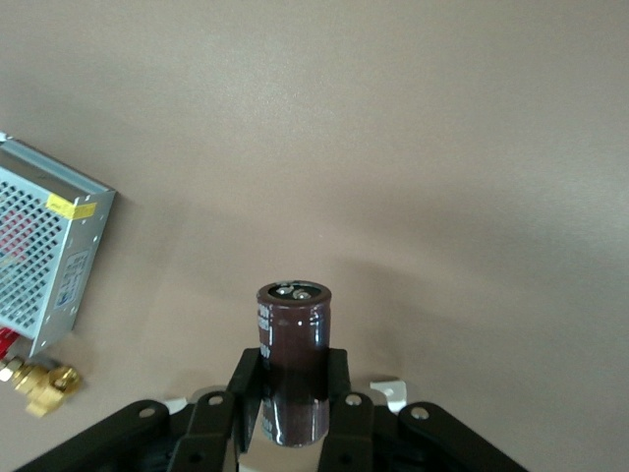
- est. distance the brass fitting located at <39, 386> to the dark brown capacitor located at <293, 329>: 10.7in.
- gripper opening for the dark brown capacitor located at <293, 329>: 1.0in.
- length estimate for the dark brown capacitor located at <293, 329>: 2.6in.
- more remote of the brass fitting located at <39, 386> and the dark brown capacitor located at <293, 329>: The brass fitting.
